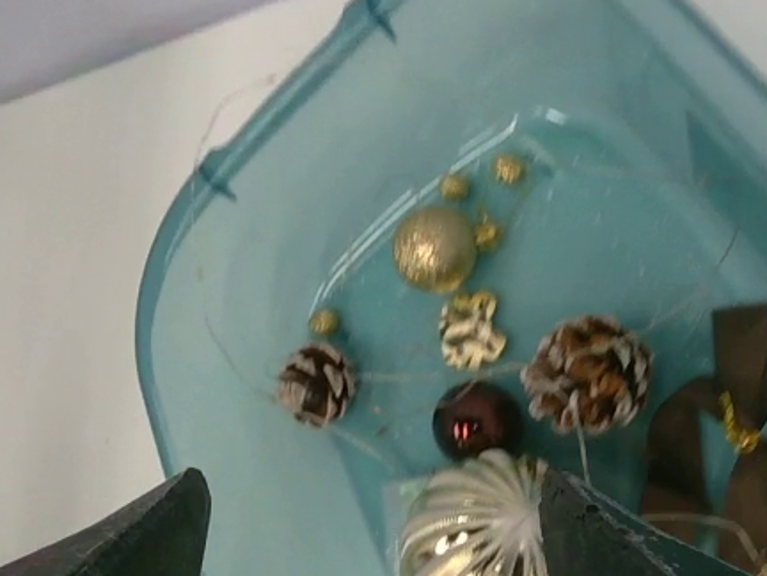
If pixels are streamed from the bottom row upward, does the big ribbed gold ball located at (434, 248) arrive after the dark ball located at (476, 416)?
Yes
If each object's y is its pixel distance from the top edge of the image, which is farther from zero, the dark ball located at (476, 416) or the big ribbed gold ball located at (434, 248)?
The dark ball
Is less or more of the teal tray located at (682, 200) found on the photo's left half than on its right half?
Less
